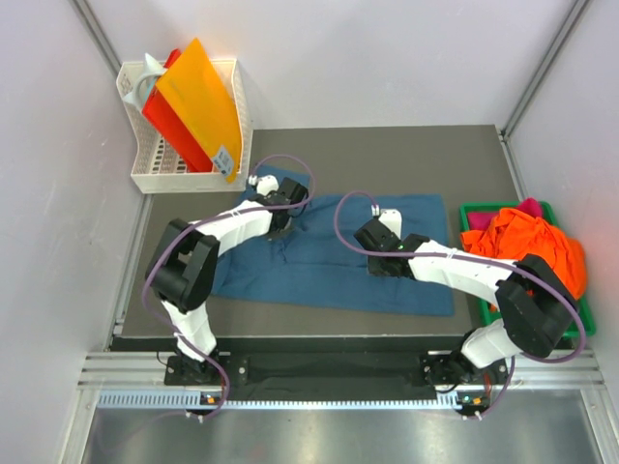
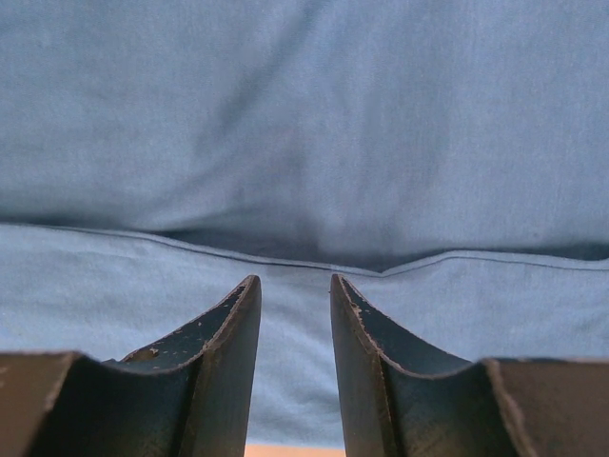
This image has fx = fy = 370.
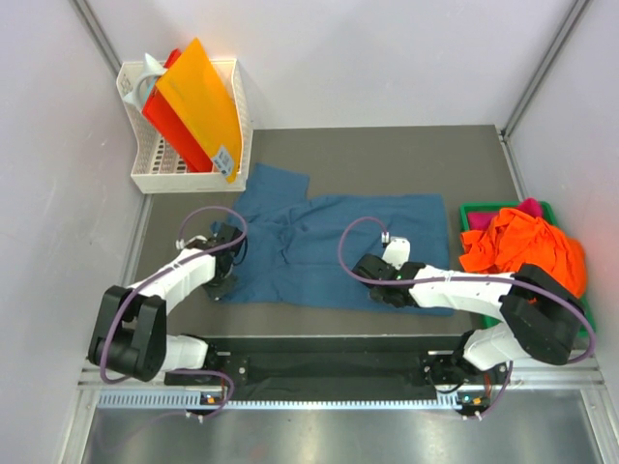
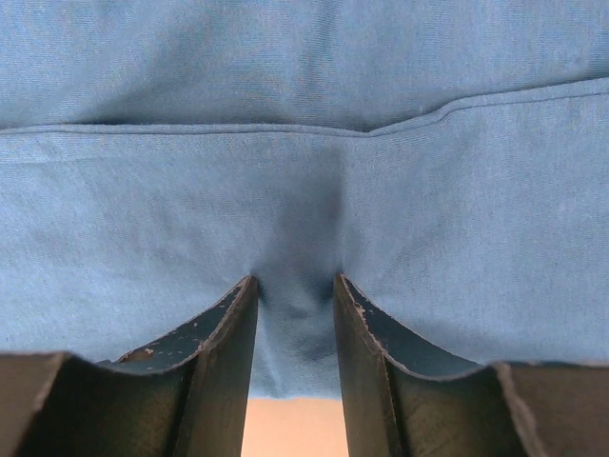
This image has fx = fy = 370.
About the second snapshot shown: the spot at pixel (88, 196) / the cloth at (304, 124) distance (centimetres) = 10.3
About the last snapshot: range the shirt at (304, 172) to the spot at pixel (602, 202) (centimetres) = 11.1
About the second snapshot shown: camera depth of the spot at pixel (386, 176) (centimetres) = 16.8
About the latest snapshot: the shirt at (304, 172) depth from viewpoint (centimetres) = 13.5
